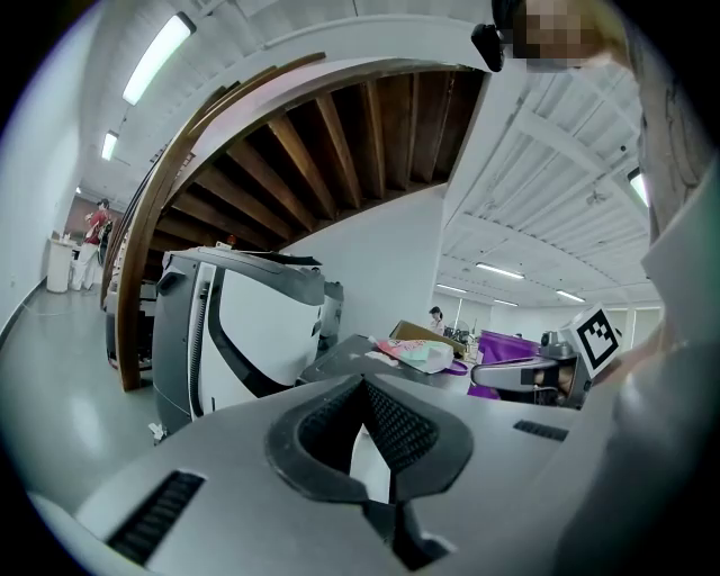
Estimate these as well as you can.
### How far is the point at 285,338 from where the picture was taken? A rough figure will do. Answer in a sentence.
The camera is separated from the point at 285,338 by 19 in.

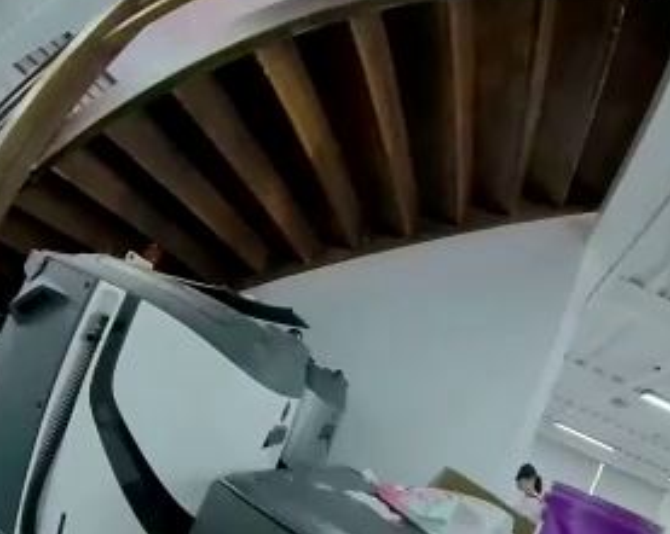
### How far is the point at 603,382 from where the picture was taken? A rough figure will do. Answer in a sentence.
The camera is separated from the point at 603,382 by 120 in.

